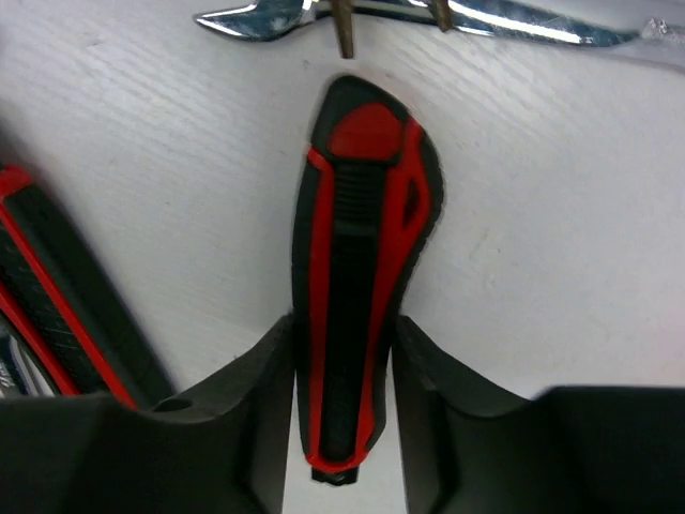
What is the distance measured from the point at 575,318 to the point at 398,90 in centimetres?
10.3

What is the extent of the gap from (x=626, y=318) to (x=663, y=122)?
0.230 ft

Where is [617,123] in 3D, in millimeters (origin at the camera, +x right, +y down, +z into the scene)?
(76, -38, 117)

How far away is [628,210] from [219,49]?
0.129 m

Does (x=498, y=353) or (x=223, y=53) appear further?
(x=498, y=353)

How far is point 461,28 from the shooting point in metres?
0.103

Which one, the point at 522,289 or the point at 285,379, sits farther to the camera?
the point at 522,289

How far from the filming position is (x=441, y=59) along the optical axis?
0.109 meters

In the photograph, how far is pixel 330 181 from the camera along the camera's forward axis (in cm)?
11.0

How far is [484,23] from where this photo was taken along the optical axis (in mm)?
103

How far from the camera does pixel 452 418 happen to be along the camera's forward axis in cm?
6.2

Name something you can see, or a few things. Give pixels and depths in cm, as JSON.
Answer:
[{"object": "wrench", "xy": [514, 27], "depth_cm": 10.4}, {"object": "red-black handle", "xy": [359, 215], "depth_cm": 11.3}]

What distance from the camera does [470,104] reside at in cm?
11.4

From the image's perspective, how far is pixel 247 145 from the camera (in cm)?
11.9

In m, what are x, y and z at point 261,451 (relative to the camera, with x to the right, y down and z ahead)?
(-0.017, 0.039, 0.084)

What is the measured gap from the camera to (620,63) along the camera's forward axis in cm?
10.9

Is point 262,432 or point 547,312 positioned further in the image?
point 547,312

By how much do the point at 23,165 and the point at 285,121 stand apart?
78mm
